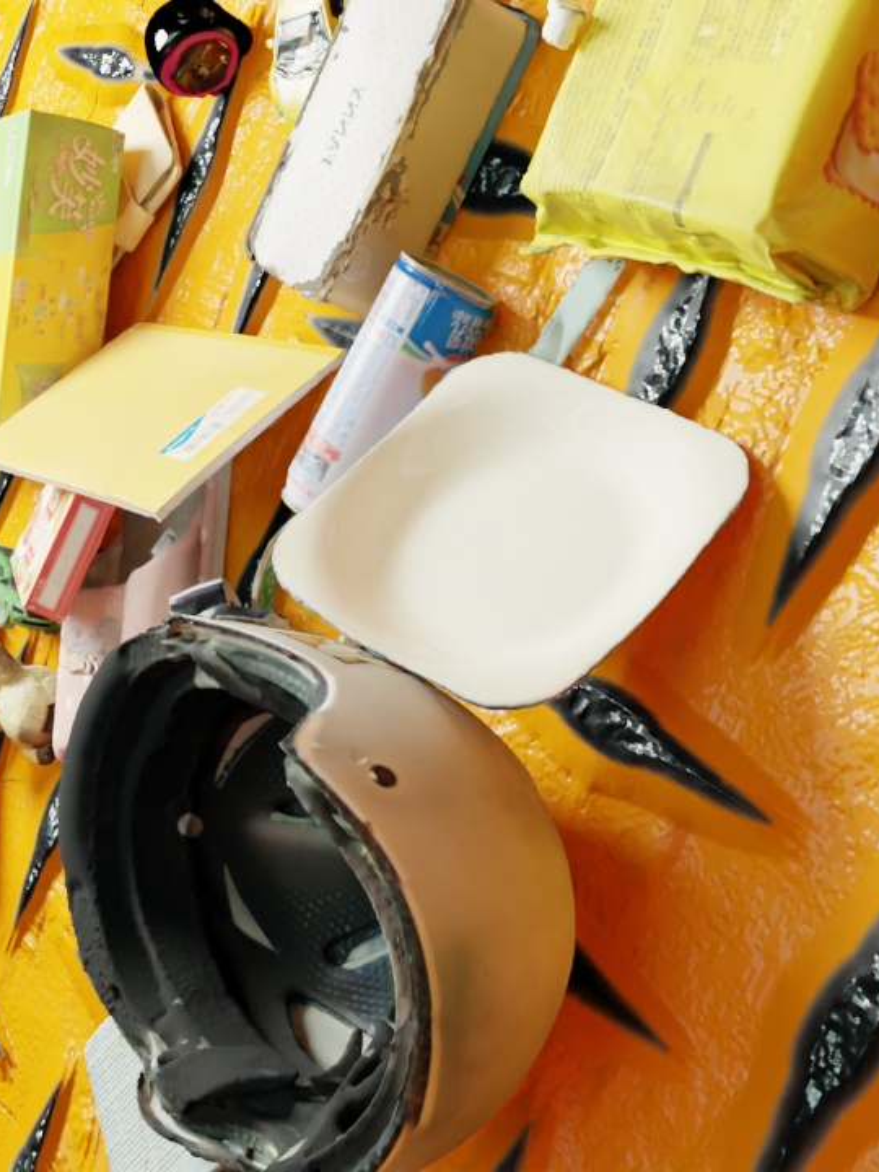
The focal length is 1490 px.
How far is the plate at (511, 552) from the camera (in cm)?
62.8
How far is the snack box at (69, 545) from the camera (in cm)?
88.9
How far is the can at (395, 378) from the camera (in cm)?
72.8
